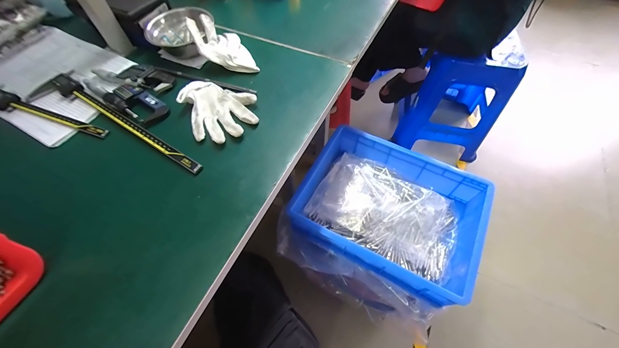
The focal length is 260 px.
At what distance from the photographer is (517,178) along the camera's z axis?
1.140 meters

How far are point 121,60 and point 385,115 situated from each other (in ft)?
3.944

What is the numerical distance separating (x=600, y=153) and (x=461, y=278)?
1.290 meters

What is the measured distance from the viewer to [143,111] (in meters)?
0.436

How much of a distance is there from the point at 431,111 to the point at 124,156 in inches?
42.11

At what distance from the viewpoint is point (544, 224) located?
102.8 centimetres

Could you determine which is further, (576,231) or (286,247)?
(576,231)

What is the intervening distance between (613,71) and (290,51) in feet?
6.414

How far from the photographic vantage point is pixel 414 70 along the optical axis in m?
1.144

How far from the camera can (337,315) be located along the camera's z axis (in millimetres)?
892

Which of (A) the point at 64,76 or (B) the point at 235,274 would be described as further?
(B) the point at 235,274

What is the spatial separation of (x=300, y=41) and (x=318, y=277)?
22.88 inches

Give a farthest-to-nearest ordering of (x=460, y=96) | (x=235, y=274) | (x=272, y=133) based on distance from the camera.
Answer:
(x=460, y=96), (x=235, y=274), (x=272, y=133)

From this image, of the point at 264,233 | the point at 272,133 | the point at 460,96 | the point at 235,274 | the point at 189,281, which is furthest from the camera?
the point at 460,96

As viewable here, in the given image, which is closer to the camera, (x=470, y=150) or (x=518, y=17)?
(x=518, y=17)

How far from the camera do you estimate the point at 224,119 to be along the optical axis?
426 millimetres

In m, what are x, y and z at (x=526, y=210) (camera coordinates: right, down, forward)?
(0.870, 0.147, 1.050)

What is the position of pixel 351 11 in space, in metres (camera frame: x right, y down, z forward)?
(0.100, -0.387, 0.625)

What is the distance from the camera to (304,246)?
0.642 meters

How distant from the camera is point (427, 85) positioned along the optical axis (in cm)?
105.4

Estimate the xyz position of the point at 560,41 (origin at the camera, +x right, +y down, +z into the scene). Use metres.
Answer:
(1.486, -0.788, 1.554)

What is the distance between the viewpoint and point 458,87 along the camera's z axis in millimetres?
1357

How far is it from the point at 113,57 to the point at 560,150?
1.752 metres
